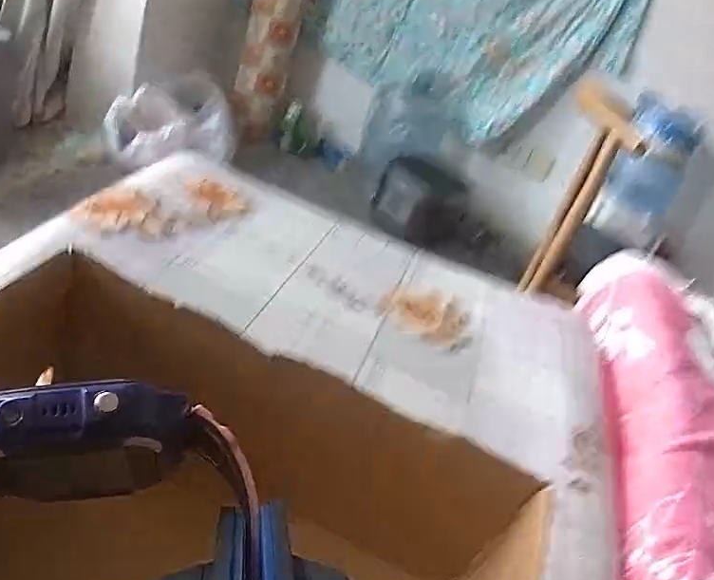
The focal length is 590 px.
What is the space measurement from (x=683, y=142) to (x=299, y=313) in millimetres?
1565

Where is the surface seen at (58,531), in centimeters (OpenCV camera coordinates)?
(-16.9, 13.6, 28.2)

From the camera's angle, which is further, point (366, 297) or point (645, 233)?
point (645, 233)

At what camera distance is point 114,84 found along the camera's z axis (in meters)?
1.68

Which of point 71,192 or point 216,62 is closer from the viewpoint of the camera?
point 71,192

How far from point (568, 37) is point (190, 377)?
188.9cm

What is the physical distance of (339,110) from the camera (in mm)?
2106

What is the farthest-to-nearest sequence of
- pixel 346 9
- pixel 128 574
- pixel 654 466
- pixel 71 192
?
1. pixel 346 9
2. pixel 71 192
3. pixel 654 466
4. pixel 128 574

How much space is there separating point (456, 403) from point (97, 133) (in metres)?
1.69

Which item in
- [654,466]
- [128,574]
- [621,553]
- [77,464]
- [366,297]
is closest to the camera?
[77,464]

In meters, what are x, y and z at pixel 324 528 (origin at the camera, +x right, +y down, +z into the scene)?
(-0.017, 0.142, 0.330)

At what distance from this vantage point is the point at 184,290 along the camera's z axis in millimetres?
513

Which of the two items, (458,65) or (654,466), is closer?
(654,466)

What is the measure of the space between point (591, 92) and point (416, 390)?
0.76m

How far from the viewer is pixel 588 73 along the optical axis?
178.3 centimetres

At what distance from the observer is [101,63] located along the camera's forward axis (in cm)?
166.3

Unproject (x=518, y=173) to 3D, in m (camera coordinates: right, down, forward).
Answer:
(0.583, -0.424, 2.009)

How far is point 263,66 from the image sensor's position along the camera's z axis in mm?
1911

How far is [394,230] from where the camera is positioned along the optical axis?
1.77 meters

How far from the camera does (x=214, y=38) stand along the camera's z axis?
6.417 ft

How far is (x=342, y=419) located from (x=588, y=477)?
0.29m

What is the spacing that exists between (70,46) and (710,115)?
2.13 metres

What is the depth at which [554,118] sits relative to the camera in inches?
74.49
